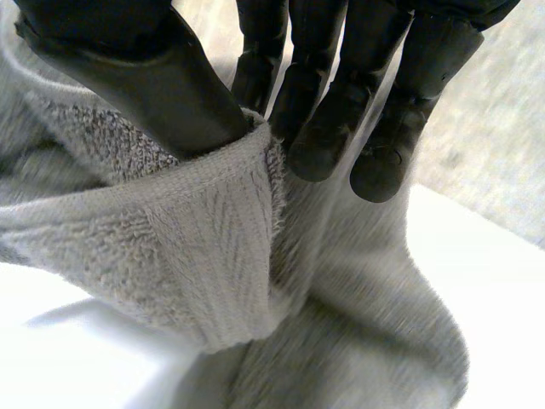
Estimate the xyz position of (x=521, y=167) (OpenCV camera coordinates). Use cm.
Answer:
(42.3, -5.7, 55.7)

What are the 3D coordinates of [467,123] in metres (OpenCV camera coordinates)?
(0.347, -0.138, 0.585)

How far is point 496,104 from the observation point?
55.7 cm

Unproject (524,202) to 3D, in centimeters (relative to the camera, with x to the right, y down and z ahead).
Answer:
(43.4, 0.1, 56.4)

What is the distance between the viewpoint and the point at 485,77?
1.828ft

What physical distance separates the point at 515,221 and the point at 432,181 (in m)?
0.15

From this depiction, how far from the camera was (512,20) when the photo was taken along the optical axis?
525mm

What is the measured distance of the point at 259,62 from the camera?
0.14m

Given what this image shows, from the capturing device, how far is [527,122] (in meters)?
0.54

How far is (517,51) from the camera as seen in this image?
0.53 metres

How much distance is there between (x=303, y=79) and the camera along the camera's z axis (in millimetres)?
136

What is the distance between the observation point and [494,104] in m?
0.56

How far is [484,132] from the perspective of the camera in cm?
57.3
